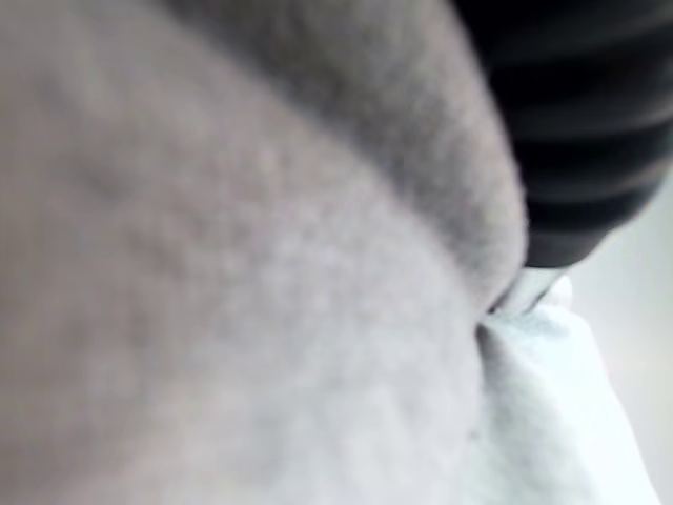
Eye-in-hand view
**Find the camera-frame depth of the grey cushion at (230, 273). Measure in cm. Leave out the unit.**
4.4

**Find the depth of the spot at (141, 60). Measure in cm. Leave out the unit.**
3.5

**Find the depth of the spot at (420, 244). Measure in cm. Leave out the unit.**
8.1

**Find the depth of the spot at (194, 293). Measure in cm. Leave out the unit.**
4.2

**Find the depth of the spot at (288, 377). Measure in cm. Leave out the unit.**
6.3

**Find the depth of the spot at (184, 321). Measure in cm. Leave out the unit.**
4.0

